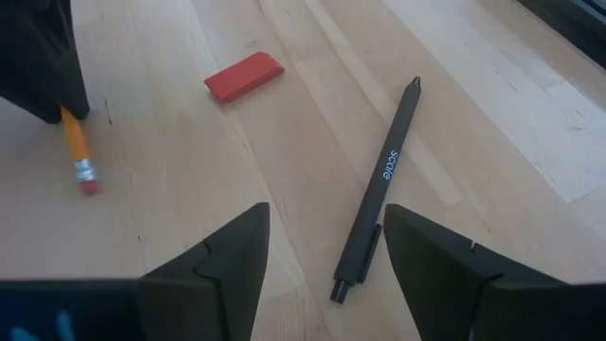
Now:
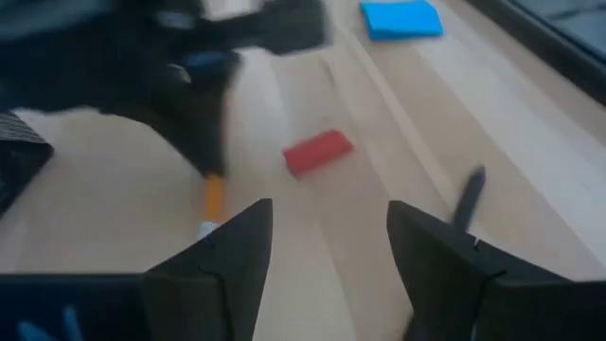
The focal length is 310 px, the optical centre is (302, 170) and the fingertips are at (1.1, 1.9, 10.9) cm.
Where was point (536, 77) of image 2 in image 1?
out of view
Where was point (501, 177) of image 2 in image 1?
[437, 87]
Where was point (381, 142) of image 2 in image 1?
[313, 62]
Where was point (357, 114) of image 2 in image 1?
[285, 33]
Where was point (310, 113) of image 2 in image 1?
[233, 36]
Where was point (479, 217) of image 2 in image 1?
[417, 127]
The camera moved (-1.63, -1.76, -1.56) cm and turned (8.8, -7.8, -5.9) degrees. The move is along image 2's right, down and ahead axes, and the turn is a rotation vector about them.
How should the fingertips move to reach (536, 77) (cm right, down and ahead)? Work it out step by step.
Same point in image 1: out of view, so can't triangulate
Depth ≈ 26.4 cm
Right of the camera ≈ 20.2 cm
Down from the camera ≈ -8.0 cm
Offset = (right, down, depth) - fingertips = (20.2, -8.0, 26.4) - (1.1, 1.9, 10.9) = (19.1, -9.9, 15.5) cm
Would closing now pinch that exact spot? no
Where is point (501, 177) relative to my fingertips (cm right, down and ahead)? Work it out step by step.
Same point in image 1: (437, 87)
Lens distortion: small
Corrected for the turn = (437, 87) rotated by (-8.8, 7.8, 5.9) degrees = (492, 149)
Parallax in y = 149 - 177 = -28 px
Pixels from centre = 149 - 170 = -21 px
Depth = (focal length * move down - pixels from centre * move ahead) / parallax = (310 * (-1.76) - (-21) * (-1.56)) / (-28) = (-545.6 - 32.76) / (-28) = -578.36 / (-28) = 20.7 cm
Right of the camera = (x - centre x) * depth / focal length = (501 - 302) * 20.7 / 310 = 13.3 cm
Down from the camera = (y - centre y) * depth / focal length = (177 - 170) * 20.7 / 310 = 0.5 cm
Offset = (right, down, depth) - fingertips = (13.3, 0.5, 20.7) - (1.1, 1.9, 10.9) = (12.2, -1.4, 9.8) cm
Would closing now pinch that exact spot? no
